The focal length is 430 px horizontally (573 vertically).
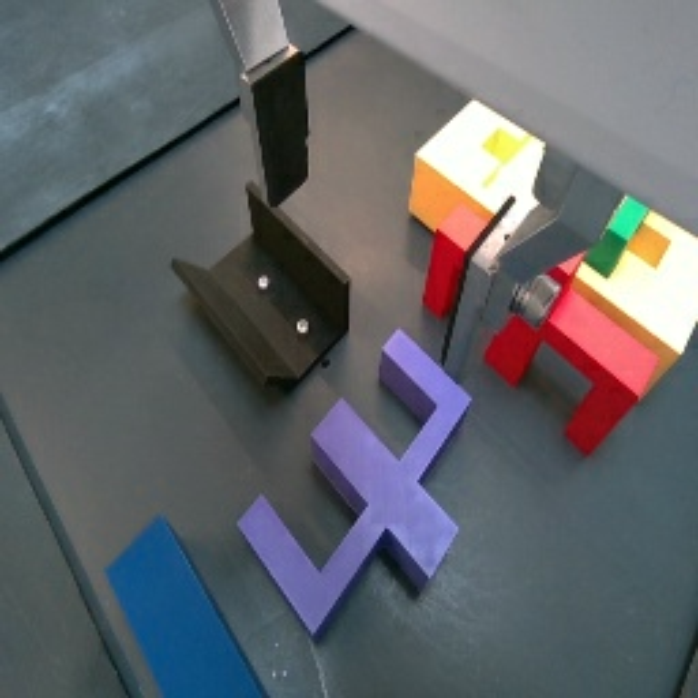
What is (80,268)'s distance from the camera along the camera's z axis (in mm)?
388

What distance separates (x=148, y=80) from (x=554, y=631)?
0.58 m

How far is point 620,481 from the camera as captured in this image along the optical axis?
0.999 feet

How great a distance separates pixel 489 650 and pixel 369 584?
3.07 inches

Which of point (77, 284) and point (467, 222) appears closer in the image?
point (467, 222)

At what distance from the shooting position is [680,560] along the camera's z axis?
281 millimetres

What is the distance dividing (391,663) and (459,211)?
0.24 meters

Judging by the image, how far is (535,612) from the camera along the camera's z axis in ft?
0.88

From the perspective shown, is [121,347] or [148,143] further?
[148,143]

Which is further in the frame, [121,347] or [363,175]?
[363,175]

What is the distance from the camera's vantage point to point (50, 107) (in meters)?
0.49

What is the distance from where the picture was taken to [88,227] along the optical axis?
41.0 centimetres

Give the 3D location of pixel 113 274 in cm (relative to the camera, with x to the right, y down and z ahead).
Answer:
(-20.7, -5.1, 38.5)

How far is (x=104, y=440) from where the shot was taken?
0.32m

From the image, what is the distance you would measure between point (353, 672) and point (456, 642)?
0.213 feet

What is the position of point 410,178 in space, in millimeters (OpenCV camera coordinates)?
(72, -133, 443)

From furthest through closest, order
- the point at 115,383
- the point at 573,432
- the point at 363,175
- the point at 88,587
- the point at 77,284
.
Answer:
the point at 363,175 > the point at 77,284 > the point at 115,383 > the point at 573,432 > the point at 88,587

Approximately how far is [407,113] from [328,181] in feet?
0.42

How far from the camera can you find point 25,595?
244 mm

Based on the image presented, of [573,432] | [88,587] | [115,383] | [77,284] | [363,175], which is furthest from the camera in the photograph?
[363,175]

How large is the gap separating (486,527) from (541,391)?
10.0cm

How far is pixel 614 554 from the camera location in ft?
0.93

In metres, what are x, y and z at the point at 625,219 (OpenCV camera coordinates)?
(0.204, -0.069, 0.302)
